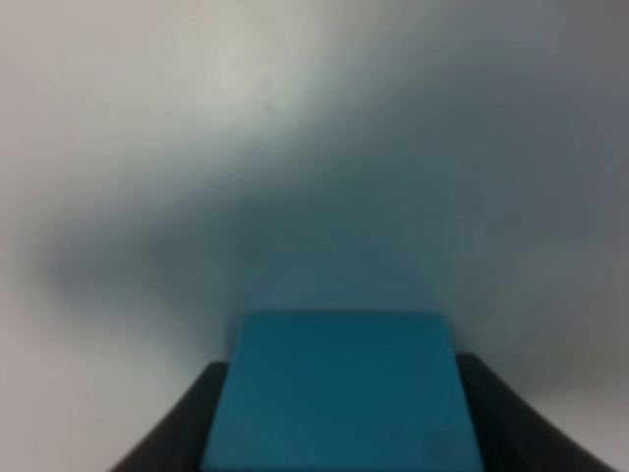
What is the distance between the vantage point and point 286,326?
0.115m

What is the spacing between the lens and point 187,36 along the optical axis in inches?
3.78

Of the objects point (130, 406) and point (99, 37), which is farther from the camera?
point (130, 406)

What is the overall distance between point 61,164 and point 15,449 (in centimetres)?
7.4

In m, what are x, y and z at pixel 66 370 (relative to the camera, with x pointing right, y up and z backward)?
(-0.053, -0.028, -0.128)

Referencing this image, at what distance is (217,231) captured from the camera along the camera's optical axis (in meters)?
0.111

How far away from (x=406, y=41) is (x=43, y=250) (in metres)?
0.078

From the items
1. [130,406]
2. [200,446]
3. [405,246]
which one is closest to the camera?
[200,446]

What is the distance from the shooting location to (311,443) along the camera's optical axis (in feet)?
0.292

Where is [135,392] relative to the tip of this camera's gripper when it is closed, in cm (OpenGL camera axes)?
(-4.3, -0.2, -0.9)

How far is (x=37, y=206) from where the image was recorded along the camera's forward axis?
0.366 ft

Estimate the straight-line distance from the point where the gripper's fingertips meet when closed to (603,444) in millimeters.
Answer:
58

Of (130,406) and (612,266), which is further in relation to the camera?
(130,406)

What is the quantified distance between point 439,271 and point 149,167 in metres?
0.056

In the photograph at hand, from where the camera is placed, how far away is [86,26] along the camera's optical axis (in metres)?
0.096

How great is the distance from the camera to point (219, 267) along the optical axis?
0.374ft

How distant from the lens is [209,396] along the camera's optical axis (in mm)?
100

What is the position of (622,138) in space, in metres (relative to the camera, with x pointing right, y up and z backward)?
(0.050, 0.016, -0.096)

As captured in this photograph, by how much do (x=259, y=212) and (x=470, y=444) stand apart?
52mm

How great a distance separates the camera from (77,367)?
12.7 cm

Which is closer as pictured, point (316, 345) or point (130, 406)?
point (316, 345)

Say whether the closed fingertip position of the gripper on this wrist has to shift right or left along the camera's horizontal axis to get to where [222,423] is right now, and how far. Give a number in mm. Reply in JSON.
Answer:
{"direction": "left", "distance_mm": 19}

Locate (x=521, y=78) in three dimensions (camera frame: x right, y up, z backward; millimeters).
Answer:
(33, 25, -94)

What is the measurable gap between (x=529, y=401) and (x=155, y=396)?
7.8 cm

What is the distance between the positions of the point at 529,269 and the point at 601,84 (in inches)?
1.33

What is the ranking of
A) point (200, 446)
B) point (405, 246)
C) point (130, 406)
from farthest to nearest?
1. point (130, 406)
2. point (405, 246)
3. point (200, 446)
